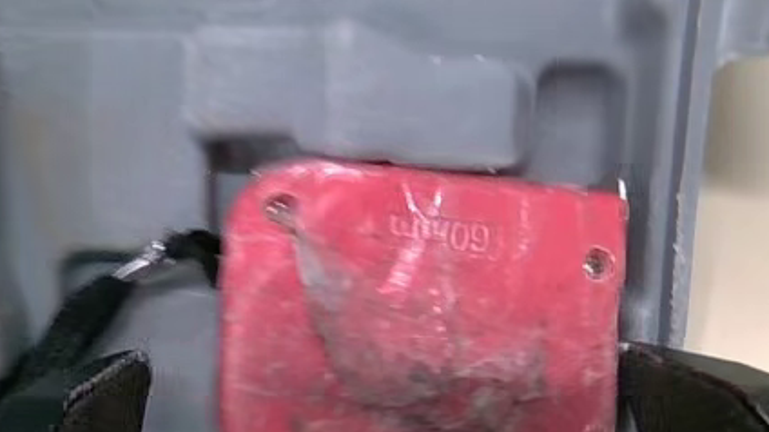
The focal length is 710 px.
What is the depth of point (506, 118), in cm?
10.4
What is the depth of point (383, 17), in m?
0.105
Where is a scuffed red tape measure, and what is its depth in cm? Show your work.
Position in the image: (419, 354)
Edge pixels: (222, 366), (615, 388)
Apparent size = √((615 - 222)² + (388 - 366)²) = 394 px
Physical size ≈ 5.1 cm
Depth = focal length × physical size / apparent size = 710 × 5.1 / 394 = 9.2 cm
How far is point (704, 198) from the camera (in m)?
0.116
